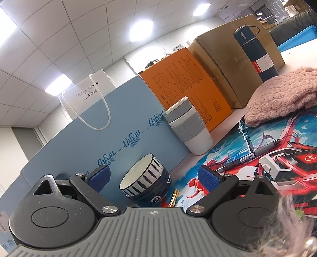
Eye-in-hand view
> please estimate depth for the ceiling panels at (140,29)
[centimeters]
Looks like 291.0 centimeters.
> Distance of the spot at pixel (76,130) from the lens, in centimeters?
The camera is 34.4 centimeters from the spot at pixel (76,130).
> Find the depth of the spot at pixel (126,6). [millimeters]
Somewhere near 1807 millimeters.
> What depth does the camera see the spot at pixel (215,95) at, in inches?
17.8 inches.
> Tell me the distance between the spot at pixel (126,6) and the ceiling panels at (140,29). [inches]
Estimated: 45.5 inches.
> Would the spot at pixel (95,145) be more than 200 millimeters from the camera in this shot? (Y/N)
Y
